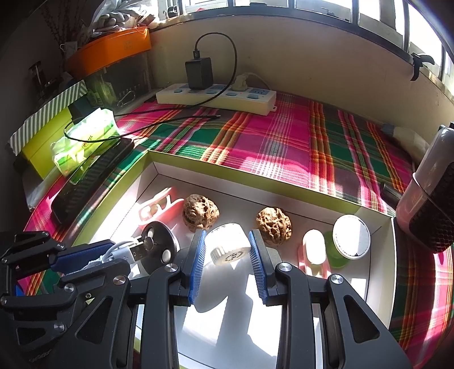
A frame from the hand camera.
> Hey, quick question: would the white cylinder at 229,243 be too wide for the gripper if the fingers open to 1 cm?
Yes.
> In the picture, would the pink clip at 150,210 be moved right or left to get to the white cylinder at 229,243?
Right.
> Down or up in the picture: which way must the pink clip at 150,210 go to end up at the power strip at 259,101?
Up.
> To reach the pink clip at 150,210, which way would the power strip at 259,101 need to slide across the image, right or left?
Left.
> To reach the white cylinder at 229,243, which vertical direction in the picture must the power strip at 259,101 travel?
Down.
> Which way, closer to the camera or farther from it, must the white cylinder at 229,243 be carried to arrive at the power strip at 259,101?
Farther.
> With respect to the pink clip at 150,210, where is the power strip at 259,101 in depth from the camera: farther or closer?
Farther.
